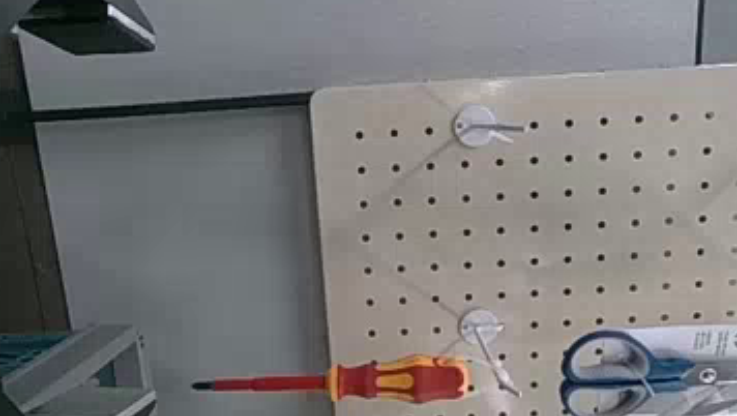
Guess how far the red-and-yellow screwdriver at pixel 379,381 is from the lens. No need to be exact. About 31 centimeters.
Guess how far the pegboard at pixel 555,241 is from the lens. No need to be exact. About 38 centimeters.
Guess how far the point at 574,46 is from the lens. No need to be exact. About 39 centimeters.
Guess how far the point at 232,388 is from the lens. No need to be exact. About 32 centimeters.
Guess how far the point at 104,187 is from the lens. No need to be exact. About 42 centimeters.
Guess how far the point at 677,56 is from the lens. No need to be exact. About 39 centimeters.
